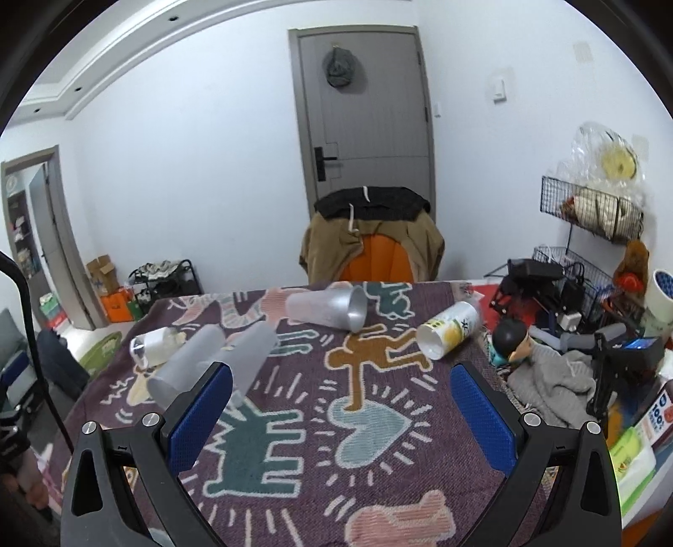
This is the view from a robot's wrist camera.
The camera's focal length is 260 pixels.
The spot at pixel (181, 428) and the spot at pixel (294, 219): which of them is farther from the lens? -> The spot at pixel (294, 219)
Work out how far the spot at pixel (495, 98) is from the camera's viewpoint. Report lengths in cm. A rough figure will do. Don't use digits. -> Sixty-six centimetres
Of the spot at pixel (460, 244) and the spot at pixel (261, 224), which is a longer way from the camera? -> The spot at pixel (261, 224)
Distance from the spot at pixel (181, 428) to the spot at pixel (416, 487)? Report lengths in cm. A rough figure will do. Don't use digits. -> Twenty-six centimetres
